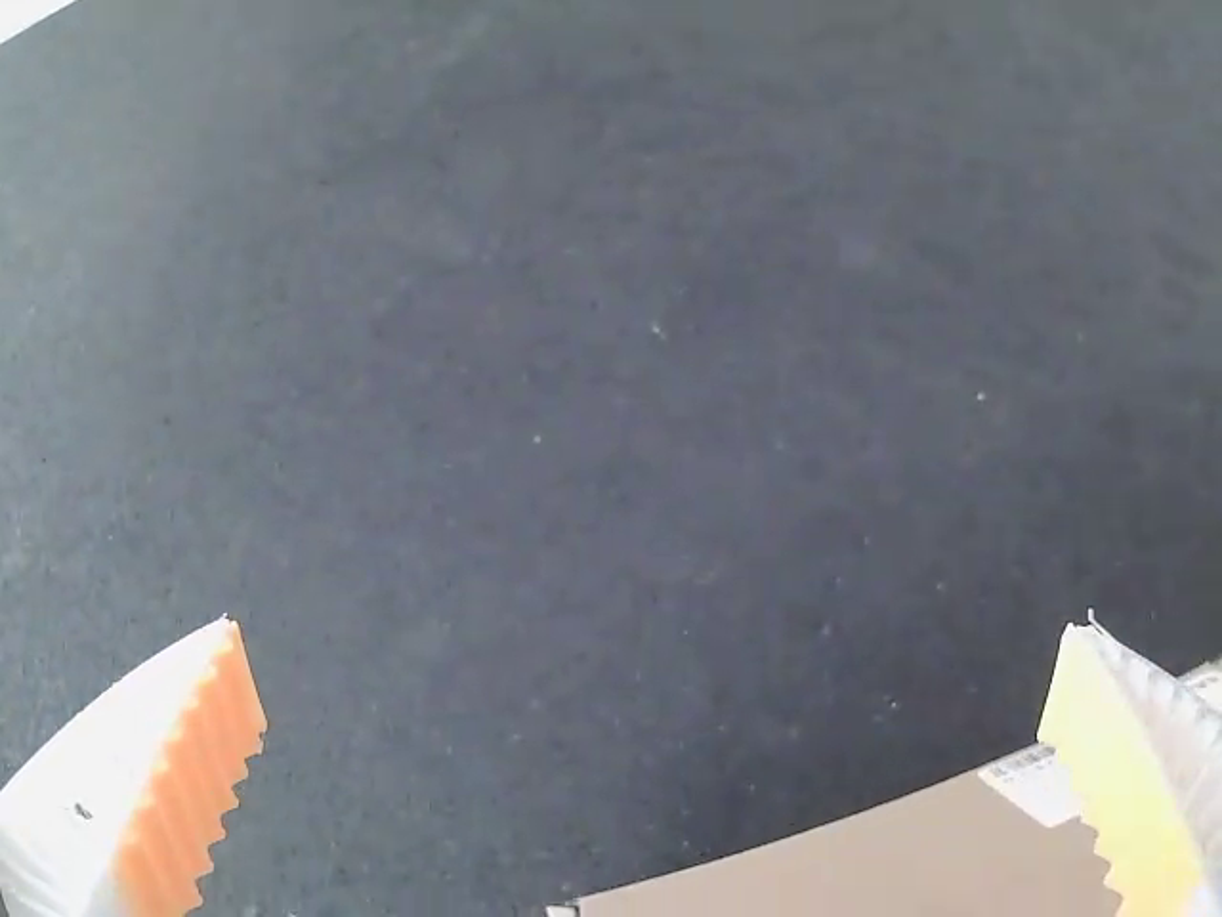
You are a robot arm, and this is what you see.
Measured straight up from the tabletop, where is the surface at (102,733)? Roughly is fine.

~221 mm.

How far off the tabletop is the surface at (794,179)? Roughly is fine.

~0 mm.

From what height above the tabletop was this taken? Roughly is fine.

~319 mm.

